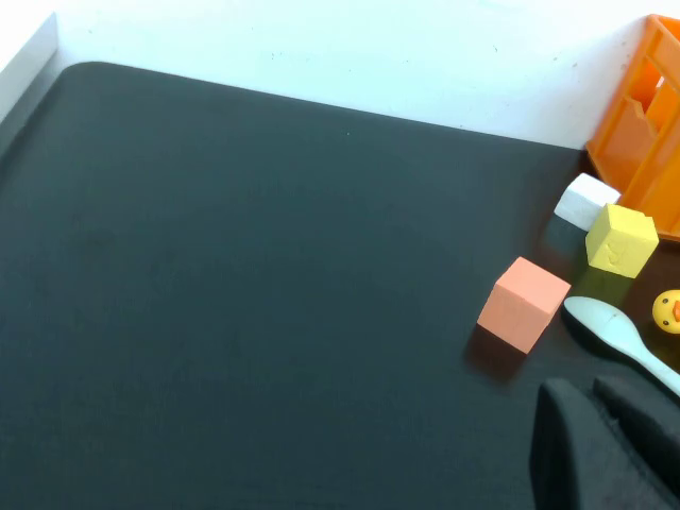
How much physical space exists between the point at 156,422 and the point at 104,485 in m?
0.039

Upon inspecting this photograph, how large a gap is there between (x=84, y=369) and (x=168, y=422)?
5.4cm

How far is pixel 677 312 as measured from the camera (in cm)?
43.9

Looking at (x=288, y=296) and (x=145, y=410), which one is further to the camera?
(x=288, y=296)

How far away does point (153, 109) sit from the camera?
1.780 ft

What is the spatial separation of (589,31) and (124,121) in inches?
16.20

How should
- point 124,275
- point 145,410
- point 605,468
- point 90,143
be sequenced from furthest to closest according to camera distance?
point 90,143
point 124,275
point 145,410
point 605,468

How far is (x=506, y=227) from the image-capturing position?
20.39 inches

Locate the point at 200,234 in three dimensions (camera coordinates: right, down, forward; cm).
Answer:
(-9.1, -2.0, 43.2)

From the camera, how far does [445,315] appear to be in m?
0.422

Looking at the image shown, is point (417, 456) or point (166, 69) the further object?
point (166, 69)

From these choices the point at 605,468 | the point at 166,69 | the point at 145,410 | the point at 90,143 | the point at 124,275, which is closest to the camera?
the point at 605,468

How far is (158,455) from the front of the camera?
0.304 m

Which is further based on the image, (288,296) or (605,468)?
(288,296)

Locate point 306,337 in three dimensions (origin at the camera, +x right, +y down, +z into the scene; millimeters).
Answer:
(-18, 44, 380)

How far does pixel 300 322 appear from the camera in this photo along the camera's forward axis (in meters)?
0.388

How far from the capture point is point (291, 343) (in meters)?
0.373

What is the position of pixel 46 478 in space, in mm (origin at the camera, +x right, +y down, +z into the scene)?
(-127, 95, 284)

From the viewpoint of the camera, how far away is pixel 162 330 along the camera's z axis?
0.361 m

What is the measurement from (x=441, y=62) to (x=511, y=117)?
94 mm

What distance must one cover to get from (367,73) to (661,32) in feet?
0.827

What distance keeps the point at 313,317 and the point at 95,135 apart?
0.784 ft

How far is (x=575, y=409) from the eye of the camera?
0.097 meters
